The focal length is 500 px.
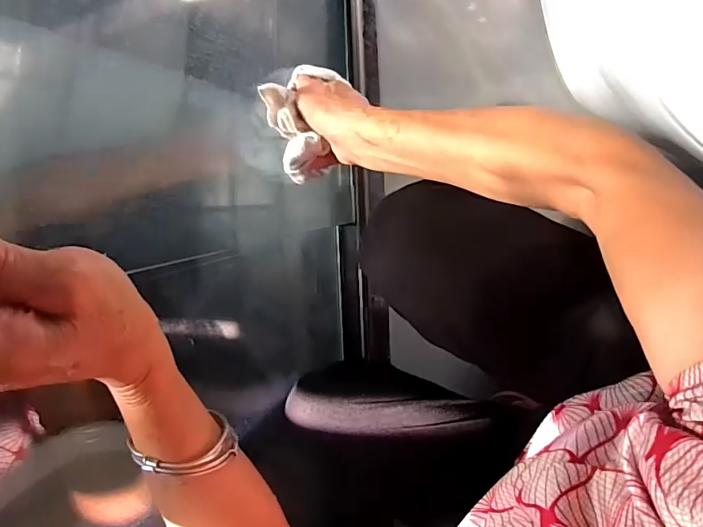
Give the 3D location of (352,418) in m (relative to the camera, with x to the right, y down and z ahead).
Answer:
(0.001, 0.148, 0.455)

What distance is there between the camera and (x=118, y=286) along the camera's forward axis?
180 mm

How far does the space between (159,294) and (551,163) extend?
794mm

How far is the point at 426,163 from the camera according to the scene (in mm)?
353

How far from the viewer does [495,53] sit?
625 mm

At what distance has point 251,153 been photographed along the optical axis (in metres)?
0.767

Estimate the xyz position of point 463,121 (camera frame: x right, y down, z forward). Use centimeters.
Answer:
(7.6, -9.5, 31.8)

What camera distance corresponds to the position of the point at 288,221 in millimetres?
774

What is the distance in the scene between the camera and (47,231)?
886mm

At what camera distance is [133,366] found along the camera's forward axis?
0.196m

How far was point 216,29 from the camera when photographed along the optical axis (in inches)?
29.51

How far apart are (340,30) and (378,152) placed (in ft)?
1.303

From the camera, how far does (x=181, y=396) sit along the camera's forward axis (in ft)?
0.772

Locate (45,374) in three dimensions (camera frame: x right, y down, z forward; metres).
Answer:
(-0.112, 0.043, 0.153)
